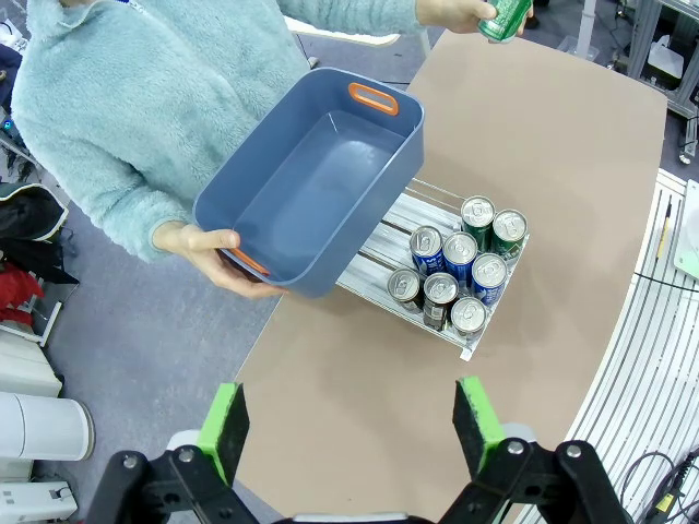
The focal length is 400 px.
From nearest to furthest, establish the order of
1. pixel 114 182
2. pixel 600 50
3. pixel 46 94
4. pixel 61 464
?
pixel 46 94
pixel 114 182
pixel 600 50
pixel 61 464

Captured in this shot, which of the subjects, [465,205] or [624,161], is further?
[624,161]

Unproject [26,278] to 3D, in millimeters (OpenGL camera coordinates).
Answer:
(-2090, -93, -1901)

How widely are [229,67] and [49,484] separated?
8.522ft

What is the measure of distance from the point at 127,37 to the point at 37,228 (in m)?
2.21

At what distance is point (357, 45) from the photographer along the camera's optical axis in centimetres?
220.1

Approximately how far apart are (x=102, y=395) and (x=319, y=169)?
7.086 feet

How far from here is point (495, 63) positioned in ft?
2.64

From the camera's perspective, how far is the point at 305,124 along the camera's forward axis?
0.62 meters

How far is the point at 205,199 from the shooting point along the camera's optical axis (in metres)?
0.54

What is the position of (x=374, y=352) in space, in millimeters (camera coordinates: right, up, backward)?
(40, -158, -695)

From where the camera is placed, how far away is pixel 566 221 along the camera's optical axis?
2.168 feet

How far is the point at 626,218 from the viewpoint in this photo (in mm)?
625

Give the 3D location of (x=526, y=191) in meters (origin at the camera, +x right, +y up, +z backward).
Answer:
(0.338, 0.141, -0.699)

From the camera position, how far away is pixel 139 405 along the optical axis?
1.83 metres

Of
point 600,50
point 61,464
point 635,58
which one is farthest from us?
point 61,464

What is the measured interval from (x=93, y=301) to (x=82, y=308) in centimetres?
13.2

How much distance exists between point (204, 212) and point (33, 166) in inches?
167.97

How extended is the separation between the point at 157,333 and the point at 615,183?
6.903 ft

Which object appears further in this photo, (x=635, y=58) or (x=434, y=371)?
(x=635, y=58)

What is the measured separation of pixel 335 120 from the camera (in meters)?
0.63

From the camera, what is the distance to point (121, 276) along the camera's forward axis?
2.14 meters

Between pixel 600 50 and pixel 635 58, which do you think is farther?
pixel 600 50
